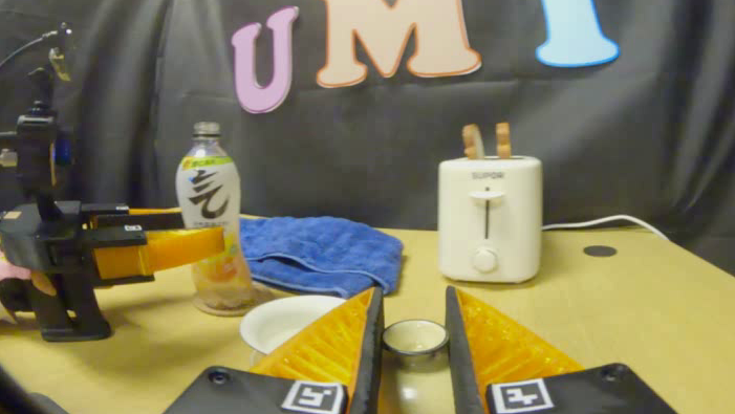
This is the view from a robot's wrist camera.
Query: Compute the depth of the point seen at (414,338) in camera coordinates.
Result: Around 13.3 cm.
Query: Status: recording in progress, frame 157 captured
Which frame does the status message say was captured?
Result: Frame 157
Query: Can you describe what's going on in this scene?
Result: A gripper with orange and black fingers reaches over a light wooden table that holds a white toaster with bread in it, a drink bottle, a blue towel, a white bowl and a small glass-like cup. Another gripper device is at the left, next to the bottle. Behind the table hangs a dark cloth with large colorful letters on it.
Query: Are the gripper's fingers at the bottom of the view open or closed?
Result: The gripper is open, with a gap between its fingers.
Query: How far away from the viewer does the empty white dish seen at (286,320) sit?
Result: I'd say 24.5 cm.
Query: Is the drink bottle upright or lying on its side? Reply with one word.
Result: Upright
